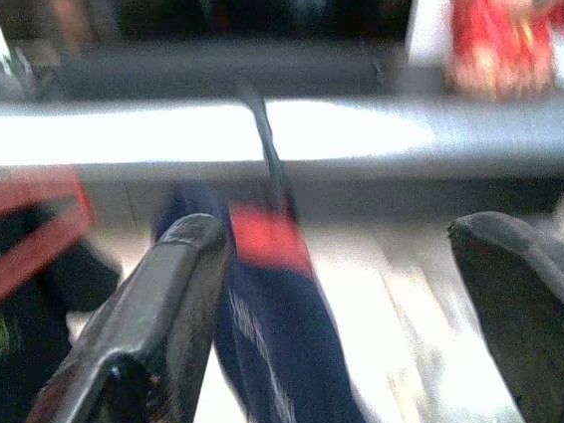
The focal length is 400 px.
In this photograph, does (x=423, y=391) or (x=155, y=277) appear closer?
(x=155, y=277)

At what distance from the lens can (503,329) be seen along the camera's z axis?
81 mm

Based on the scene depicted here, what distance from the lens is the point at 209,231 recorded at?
83 millimetres

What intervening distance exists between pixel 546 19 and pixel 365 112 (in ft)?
1.63

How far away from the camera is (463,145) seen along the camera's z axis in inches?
36.47

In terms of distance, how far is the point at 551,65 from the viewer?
94.9cm

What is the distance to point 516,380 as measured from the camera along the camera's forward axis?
7.7 centimetres

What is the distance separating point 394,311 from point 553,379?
1026 mm

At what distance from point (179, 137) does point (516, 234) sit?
0.87 meters

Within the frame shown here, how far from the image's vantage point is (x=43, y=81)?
0.90m

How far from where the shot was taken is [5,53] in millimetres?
1039

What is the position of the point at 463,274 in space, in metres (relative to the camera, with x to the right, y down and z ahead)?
(0.042, 0.014, 0.092)

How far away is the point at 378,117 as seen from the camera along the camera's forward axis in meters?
0.90

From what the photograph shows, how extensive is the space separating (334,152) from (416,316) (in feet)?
1.55

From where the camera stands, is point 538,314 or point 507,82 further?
point 507,82

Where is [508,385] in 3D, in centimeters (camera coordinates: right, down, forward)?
(4.4, 3.4, 7.9)

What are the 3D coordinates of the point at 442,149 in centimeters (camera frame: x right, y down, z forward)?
(37.5, -14.4, 92.8)

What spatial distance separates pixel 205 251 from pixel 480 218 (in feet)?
0.21

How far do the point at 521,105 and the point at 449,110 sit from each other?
19.7 cm

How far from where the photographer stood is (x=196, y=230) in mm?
82

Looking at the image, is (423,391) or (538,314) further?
(423,391)
